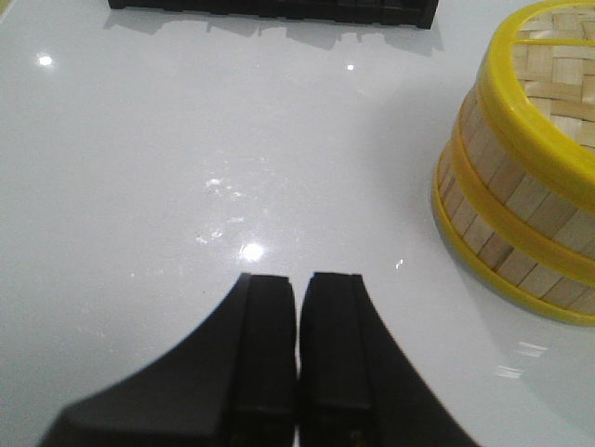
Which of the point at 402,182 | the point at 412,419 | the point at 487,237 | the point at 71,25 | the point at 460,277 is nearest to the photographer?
the point at 412,419

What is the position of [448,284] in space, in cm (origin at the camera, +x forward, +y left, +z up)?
(36.5, -12.0, -6.5)

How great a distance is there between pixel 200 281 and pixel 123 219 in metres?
0.09

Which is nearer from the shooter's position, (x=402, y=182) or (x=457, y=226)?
(x=457, y=226)

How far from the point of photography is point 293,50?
1.770 ft

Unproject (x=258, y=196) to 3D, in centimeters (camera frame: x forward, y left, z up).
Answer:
(40.6, 3.5, 0.5)

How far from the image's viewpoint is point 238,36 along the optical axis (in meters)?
0.55

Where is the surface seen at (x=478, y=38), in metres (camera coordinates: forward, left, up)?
(0.574, -0.225, 0.205)

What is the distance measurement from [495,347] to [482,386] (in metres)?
0.03

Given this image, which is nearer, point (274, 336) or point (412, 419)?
point (412, 419)

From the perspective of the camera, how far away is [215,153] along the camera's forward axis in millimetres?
434

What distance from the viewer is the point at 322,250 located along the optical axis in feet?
1.24

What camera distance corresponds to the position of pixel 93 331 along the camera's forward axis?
0.33 meters

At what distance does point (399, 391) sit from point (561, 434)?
30.3 cm

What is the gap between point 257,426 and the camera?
0.07 meters

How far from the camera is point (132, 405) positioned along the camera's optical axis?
65 mm

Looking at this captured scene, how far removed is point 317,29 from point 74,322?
0.43m

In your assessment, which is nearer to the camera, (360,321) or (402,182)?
(360,321)

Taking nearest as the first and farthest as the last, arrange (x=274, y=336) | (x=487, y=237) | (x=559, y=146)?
(x=274, y=336) → (x=559, y=146) → (x=487, y=237)

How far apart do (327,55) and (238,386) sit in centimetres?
50.7

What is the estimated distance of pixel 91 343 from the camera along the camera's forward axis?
321mm

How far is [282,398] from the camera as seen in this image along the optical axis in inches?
2.92
